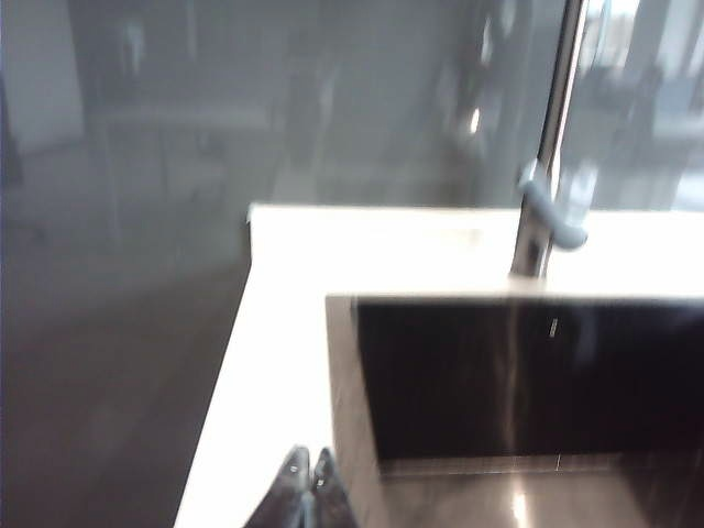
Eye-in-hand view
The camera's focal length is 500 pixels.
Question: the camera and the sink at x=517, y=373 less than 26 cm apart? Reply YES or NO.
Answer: NO

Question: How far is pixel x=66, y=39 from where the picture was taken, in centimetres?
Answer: That's 54.8 cm.

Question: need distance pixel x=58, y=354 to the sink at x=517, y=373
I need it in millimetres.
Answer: Roughly 585 mm in a straight line.

